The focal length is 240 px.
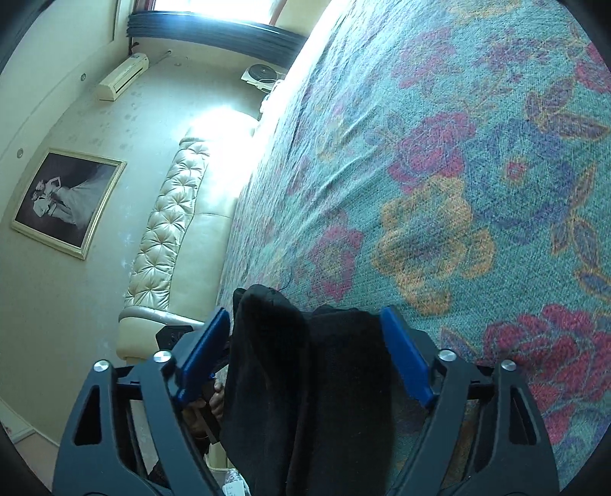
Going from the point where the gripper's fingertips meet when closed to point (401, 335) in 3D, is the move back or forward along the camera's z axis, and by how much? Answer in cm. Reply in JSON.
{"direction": "back", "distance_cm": 4.3}

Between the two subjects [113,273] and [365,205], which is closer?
[365,205]

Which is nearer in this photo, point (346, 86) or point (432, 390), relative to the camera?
point (432, 390)

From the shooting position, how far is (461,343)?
0.084 meters

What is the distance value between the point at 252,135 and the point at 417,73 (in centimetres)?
177.7

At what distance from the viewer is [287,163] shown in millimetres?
500

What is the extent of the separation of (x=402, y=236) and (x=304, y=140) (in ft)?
1.114

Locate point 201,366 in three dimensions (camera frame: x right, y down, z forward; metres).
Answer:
(-0.041, 0.048, 0.076)

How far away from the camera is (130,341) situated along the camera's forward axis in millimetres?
928

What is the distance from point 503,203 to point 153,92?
114.26 inches

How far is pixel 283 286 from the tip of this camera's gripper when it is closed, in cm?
18.8

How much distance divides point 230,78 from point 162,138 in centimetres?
120.3

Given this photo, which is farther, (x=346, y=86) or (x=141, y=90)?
(x=141, y=90)

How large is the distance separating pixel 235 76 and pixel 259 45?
498 mm

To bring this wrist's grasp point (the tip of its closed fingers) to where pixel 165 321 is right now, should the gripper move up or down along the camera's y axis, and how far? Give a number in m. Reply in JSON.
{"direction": "down", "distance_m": 0.367}

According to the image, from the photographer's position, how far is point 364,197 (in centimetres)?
18.7

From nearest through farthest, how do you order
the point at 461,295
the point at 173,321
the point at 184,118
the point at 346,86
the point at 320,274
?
the point at 461,295 → the point at 320,274 → the point at 346,86 → the point at 173,321 → the point at 184,118

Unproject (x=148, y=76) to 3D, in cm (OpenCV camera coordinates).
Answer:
(-187.4, -197.5, 175.3)

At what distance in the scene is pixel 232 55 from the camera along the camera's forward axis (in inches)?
82.26

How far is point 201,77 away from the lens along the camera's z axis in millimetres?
2037

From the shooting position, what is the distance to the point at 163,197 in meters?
1.334

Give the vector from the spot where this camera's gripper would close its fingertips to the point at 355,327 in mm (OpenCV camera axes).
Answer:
(31, 19, 18)

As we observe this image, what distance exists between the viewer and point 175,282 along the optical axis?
3.716ft

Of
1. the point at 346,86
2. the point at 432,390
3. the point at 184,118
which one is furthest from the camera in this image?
the point at 184,118

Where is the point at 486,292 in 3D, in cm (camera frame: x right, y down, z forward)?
(7.8, 2.1, 7.9)

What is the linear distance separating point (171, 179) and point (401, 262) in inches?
65.59

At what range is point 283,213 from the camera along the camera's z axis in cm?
41.6
